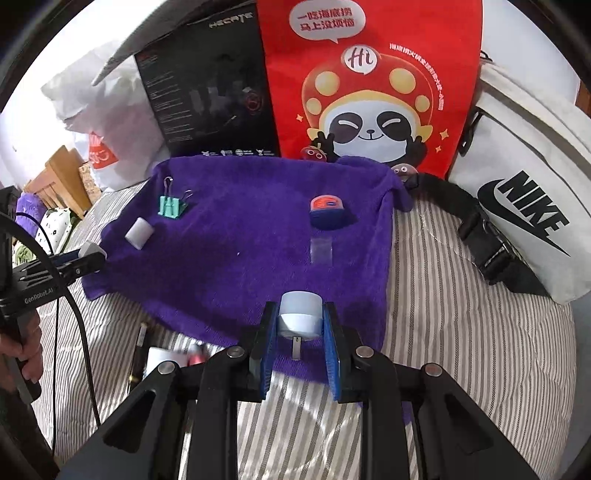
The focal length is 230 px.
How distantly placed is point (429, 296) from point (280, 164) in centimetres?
21.6

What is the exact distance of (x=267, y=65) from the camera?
0.609 feet

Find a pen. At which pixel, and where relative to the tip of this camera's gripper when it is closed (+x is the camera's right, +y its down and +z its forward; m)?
(139, 351), offset (-0.151, 0.057, 0.027)

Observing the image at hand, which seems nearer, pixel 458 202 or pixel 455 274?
pixel 455 274

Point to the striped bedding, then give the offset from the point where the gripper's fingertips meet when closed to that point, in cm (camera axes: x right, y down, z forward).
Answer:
(462,332), offset (14.6, 3.8, 2.9)

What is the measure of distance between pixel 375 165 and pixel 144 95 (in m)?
0.370

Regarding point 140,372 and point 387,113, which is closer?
point 140,372

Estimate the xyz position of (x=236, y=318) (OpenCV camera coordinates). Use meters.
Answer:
(-0.055, 0.059, 0.184)

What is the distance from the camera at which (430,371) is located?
0.207 feet

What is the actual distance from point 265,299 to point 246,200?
0.131 meters

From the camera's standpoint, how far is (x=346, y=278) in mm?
196

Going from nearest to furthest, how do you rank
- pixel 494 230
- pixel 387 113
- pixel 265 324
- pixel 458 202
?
pixel 265 324
pixel 494 230
pixel 387 113
pixel 458 202

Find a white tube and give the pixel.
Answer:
[159, 360]

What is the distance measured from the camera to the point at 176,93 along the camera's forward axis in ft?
0.761

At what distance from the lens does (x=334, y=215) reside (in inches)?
8.65

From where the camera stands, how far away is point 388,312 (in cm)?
18.2

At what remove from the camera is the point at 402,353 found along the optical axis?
0.159m

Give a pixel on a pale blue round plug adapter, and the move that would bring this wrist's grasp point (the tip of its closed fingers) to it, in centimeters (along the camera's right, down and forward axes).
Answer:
[300, 314], offset (-0.1, -0.6, -2.4)

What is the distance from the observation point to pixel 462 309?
171mm

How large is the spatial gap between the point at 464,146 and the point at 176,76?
0.385 metres

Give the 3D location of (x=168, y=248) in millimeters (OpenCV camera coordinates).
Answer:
(-156, -3, 236)
